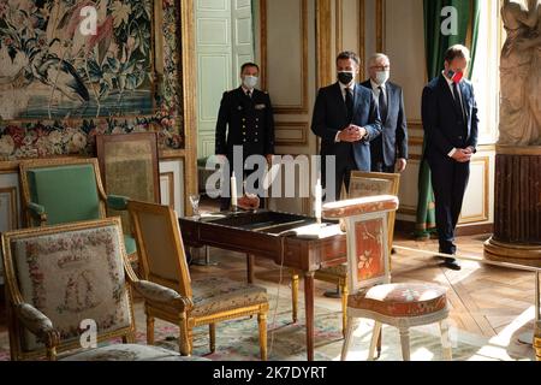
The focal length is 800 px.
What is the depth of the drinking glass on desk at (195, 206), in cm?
412.5
